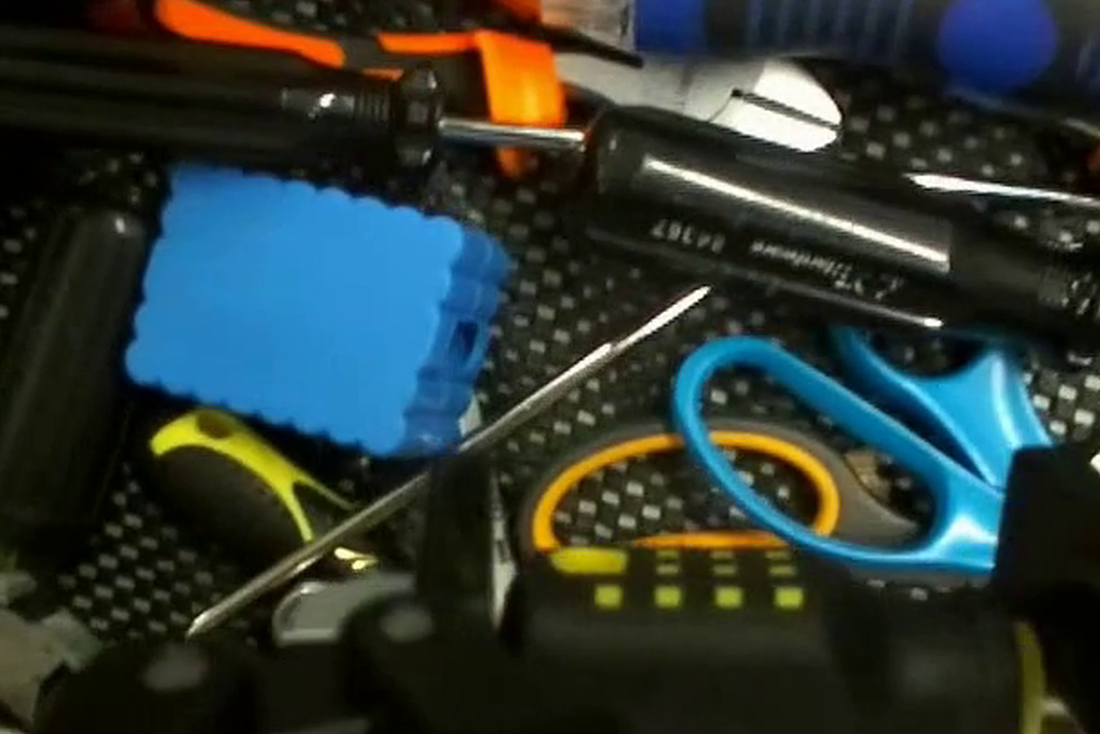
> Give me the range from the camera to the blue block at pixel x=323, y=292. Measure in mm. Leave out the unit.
279
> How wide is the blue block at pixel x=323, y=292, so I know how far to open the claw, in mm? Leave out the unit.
50
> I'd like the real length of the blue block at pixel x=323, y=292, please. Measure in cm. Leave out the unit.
7.4
